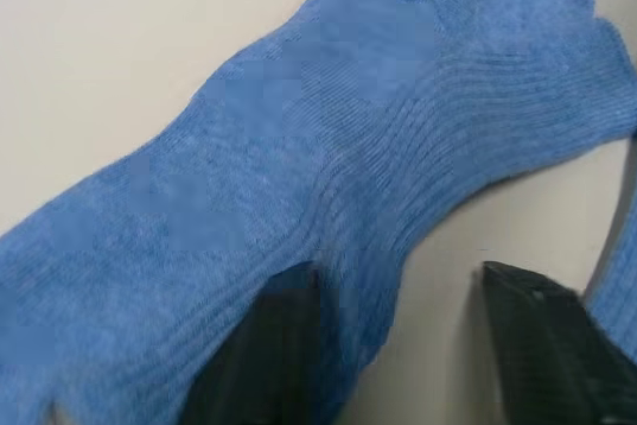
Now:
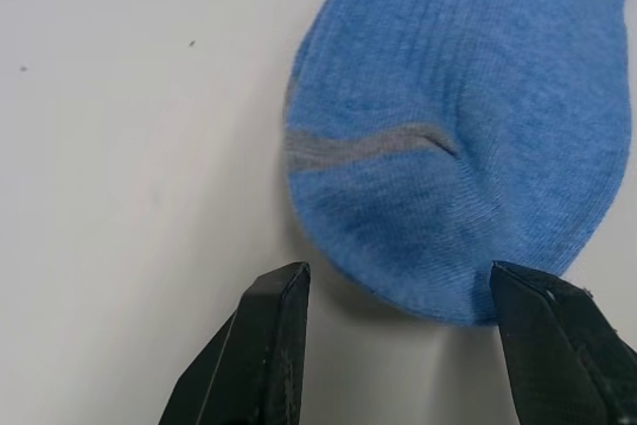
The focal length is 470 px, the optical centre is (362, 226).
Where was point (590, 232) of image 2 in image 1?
moved
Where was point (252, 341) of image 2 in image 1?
on the gripper
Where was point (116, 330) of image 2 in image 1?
out of view
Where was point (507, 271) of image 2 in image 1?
on the gripper
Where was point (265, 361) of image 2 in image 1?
on the gripper
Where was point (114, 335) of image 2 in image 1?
out of view
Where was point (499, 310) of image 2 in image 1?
on the gripper
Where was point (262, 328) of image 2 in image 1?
on the gripper
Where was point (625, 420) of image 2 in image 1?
on the gripper
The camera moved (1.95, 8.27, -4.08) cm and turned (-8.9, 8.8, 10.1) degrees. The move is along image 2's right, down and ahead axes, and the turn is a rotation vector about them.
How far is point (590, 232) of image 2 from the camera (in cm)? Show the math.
In image 1: it moved, so can't triangulate
Depth by eye ≈ 10.7 cm
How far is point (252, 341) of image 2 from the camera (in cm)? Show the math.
In image 1: it moves with the camera, so can't triangulate
Depth by eye ≈ 6.8 cm
